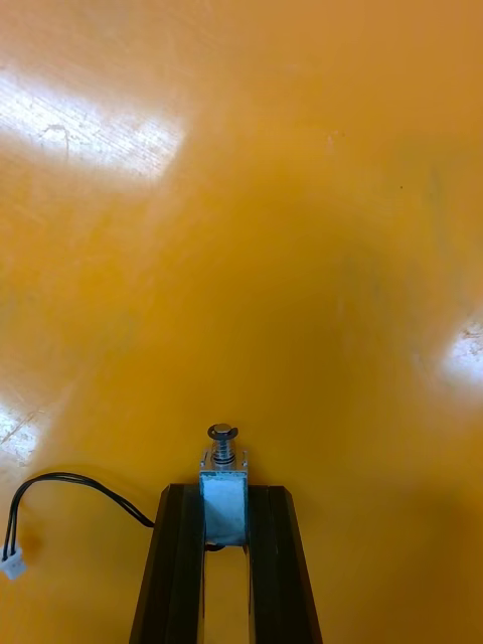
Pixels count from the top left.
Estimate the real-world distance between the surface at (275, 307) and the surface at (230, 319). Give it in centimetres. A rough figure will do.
1 centimetre

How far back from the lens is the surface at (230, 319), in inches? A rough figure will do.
4 inches

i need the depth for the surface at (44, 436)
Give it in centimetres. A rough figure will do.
10 centimetres

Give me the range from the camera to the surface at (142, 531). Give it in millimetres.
105 millimetres

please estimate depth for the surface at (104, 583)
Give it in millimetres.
108 millimetres

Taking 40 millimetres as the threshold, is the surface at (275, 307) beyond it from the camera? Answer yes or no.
yes

